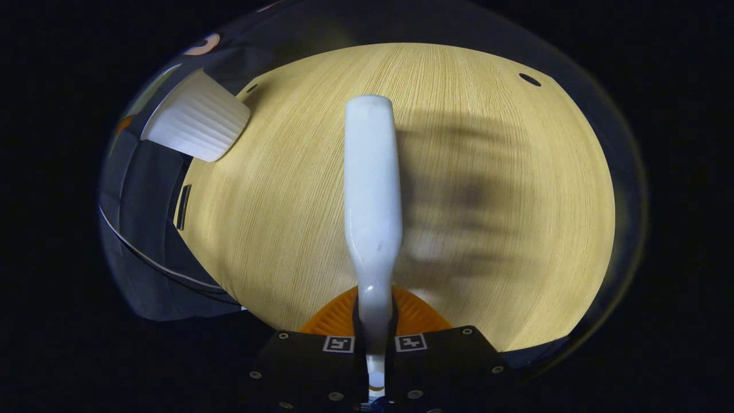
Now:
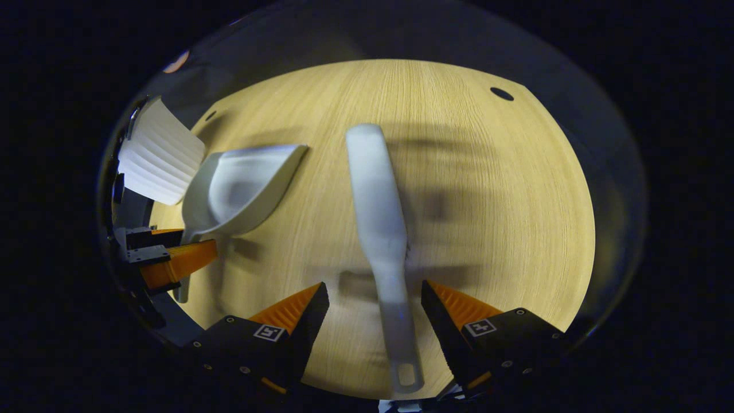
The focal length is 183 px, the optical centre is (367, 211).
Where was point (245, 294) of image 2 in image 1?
[255, 256]
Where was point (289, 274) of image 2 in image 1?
[303, 237]
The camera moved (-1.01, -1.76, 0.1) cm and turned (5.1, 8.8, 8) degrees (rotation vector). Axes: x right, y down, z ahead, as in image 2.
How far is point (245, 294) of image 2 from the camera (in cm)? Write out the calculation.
Same point in image 1: (255, 256)
Lens distortion: too large to triangulate
Depth by eye ≈ 19.2 cm
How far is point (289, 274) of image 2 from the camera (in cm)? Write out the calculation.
Same point in image 1: (303, 237)
Lens distortion: too large to triangulate
Depth by eye ≈ 19.4 cm
